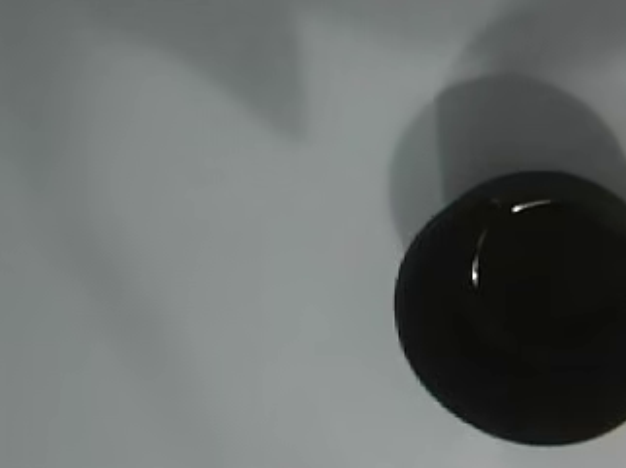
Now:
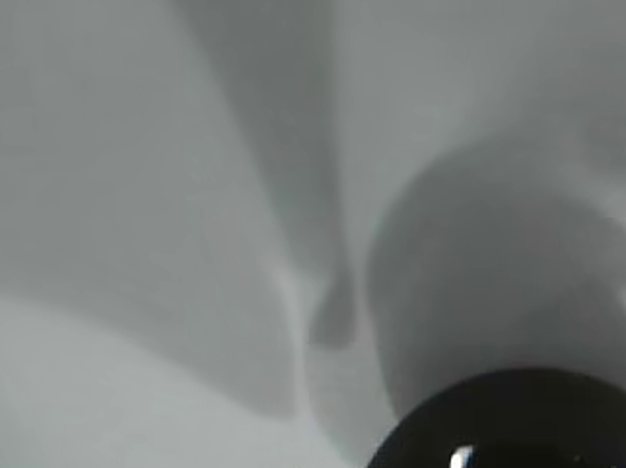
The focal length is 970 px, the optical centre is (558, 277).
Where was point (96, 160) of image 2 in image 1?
[255, 17]
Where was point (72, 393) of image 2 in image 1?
[216, 202]
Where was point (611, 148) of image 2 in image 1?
[616, 18]
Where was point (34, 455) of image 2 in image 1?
[181, 253]
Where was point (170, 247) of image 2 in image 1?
[299, 86]
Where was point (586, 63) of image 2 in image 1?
out of view
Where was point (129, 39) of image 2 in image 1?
out of view
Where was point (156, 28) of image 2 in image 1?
out of view
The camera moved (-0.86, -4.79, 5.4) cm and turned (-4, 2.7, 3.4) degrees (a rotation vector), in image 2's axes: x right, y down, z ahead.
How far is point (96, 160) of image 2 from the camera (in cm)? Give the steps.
In image 1: (255, 17)
Lens distortion: small
Corrected for the turn = (255, 17) rotated by (4, -2.7, -3.4) degrees = (179, -41)
Disparity in y = -41 - 160 = -201 px
Pixels from centre = -41 - 277 = -318 px
Depth = (focal length × move down - pixels from centre × move ahead) / disparity = (970 × (-4.79) - (-318) × 5.4) / (-201) = (-4646.3 - (-1717.2)) / (-201) = -2929.1 / (-201) = 14.6 cm
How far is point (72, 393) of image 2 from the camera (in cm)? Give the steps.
In image 1: (216, 202)
Lens distortion: small
Corrected for the turn = (216, 202) rotated by (4, -2.7, -3.4) degrees = (155, 154)
Disparity in y = 154 - 393 = -239 px
Pixels from centre = 154 - 277 = -123 px
Depth = (focal length × move down - pixels from centre × move ahead) / disparity = (970 × (-4.79) - (-123) × 5.4) / (-239) = (-4646.3 - (-664.2)) / (-239) = -3982.1 / (-239) = 16.7 cm
